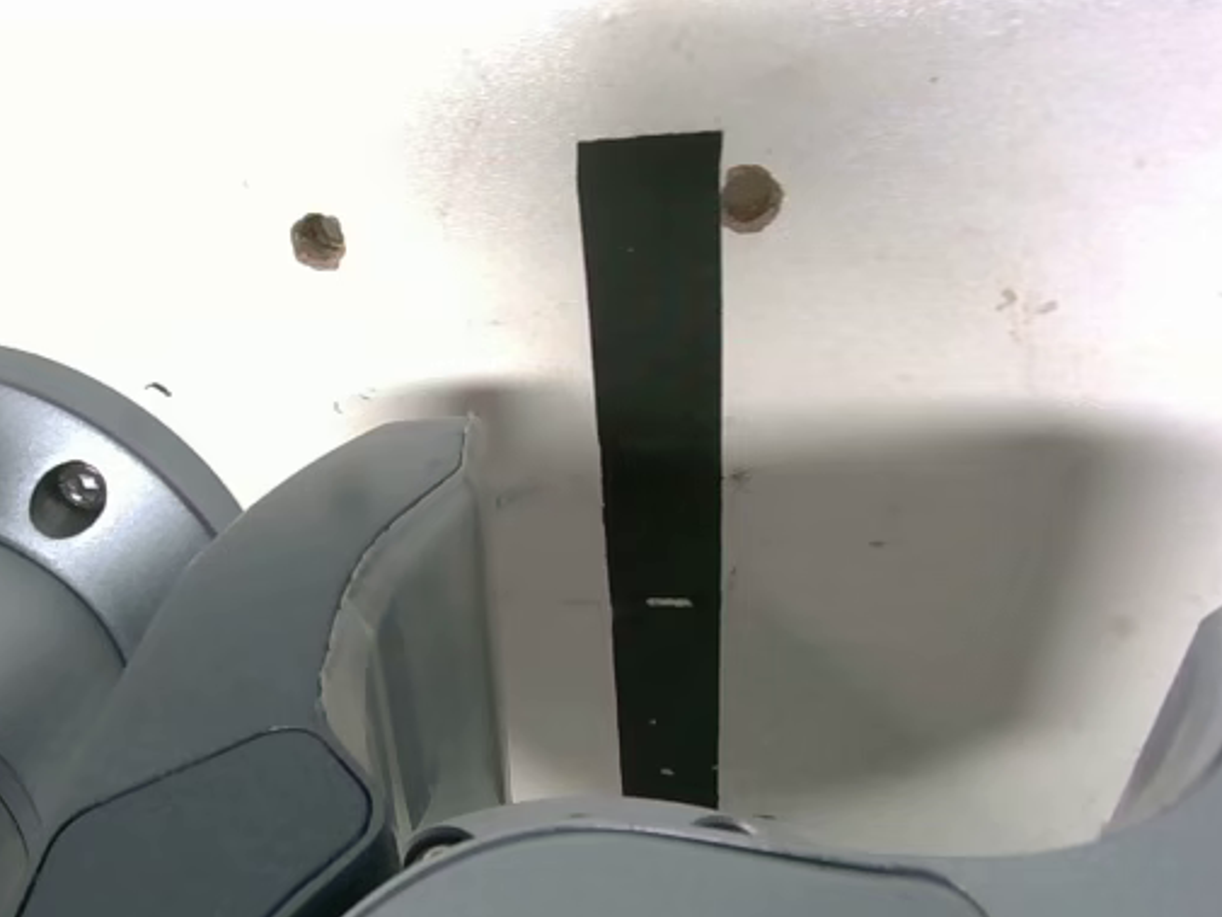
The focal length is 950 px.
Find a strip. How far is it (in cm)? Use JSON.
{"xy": [656, 468], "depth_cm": 15.8}
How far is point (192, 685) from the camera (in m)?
0.08
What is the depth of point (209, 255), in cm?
14.9
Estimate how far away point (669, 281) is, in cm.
14.1
